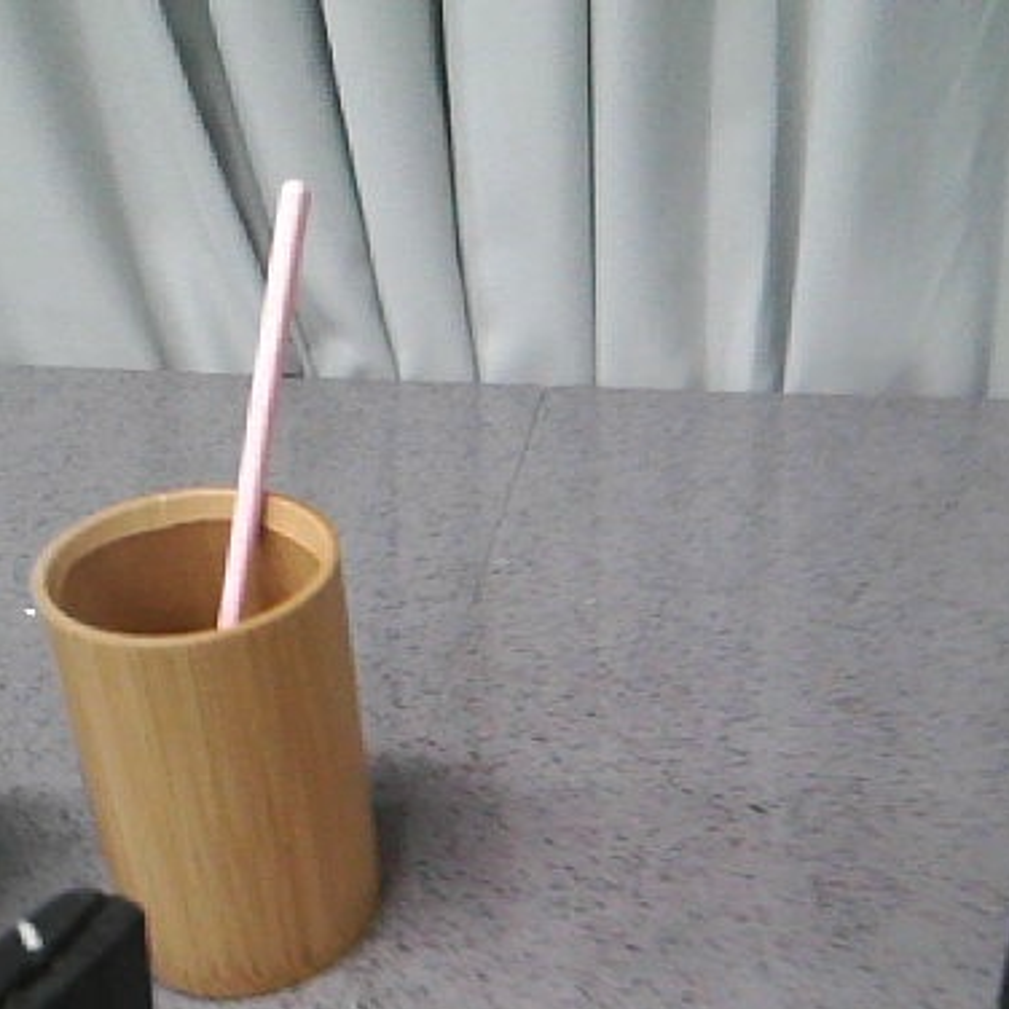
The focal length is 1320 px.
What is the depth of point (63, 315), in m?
0.801
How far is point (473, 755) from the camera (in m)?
0.492
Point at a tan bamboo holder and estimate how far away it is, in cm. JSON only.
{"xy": [216, 736], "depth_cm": 34.6}
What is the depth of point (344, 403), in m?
0.762
